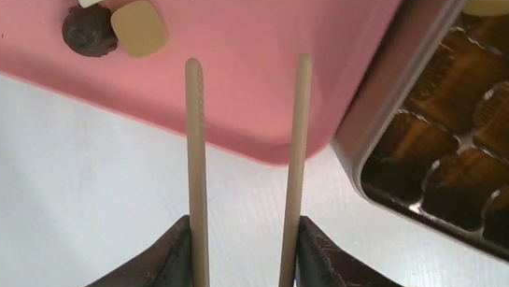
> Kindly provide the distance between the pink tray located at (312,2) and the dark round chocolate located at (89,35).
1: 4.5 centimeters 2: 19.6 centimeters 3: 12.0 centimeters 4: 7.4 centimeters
3
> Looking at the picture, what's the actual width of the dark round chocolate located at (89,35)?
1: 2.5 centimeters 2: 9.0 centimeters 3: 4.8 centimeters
1
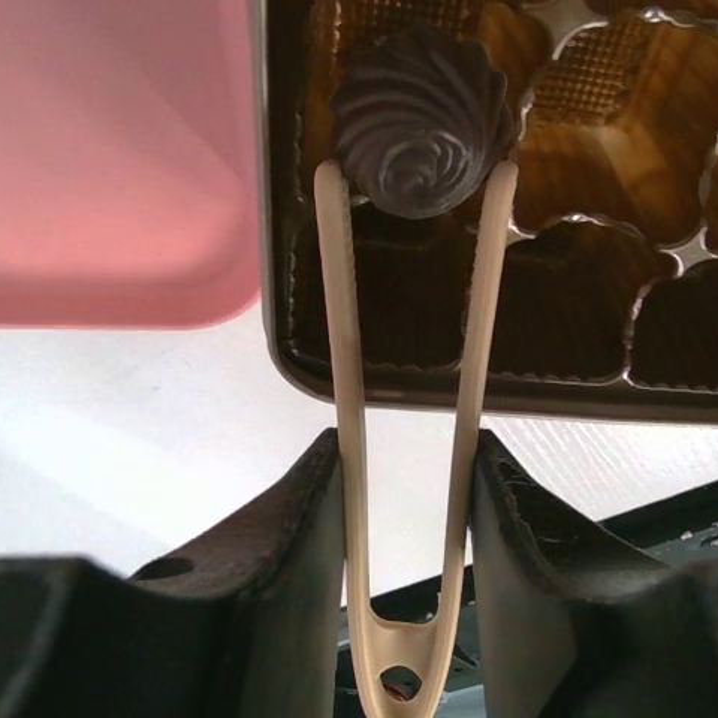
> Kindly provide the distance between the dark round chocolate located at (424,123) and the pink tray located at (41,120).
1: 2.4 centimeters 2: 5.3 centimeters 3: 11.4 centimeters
3
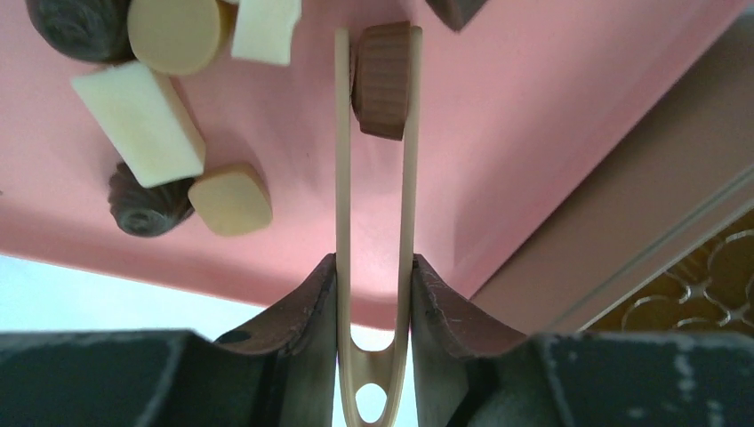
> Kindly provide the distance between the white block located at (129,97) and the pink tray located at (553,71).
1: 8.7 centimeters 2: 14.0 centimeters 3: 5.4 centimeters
2
